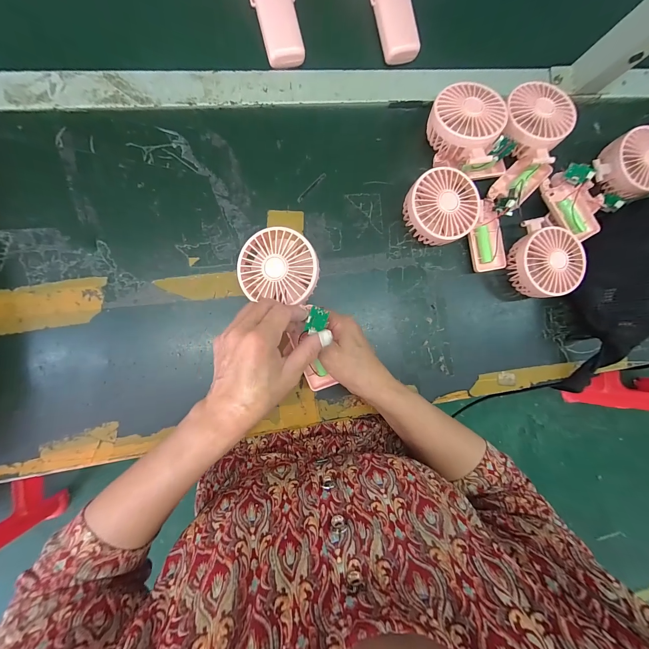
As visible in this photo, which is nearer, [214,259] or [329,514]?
[329,514]

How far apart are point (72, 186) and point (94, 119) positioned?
0.082 meters

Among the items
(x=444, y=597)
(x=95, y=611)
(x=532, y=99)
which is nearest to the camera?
(x=444, y=597)

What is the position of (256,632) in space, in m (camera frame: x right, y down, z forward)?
(-0.037, 0.170, 0.156)

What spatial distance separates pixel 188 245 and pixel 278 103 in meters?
0.209

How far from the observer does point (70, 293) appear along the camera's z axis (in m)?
0.313

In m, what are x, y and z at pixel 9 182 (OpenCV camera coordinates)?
(-0.348, -0.157, 0.311)

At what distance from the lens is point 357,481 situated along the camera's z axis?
250mm

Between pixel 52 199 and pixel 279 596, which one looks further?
pixel 52 199

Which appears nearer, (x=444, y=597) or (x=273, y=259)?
(x=444, y=597)

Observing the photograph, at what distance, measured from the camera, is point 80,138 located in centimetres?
31.7

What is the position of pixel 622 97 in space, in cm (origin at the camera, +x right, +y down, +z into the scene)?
(45.1, -34.4, 42.6)

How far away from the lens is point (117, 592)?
0.221 m

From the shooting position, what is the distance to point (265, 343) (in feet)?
0.743

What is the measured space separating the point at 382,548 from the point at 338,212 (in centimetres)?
34.3

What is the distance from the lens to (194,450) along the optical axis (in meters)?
0.229

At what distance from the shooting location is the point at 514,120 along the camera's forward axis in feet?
1.139

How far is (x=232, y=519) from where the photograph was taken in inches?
8.56

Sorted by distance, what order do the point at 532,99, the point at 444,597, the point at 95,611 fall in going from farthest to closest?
the point at 532,99 → the point at 95,611 → the point at 444,597

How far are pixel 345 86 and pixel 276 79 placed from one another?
8.7cm

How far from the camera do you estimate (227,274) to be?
0.340 m

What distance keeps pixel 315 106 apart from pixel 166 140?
0.186 m

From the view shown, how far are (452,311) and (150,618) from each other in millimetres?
404
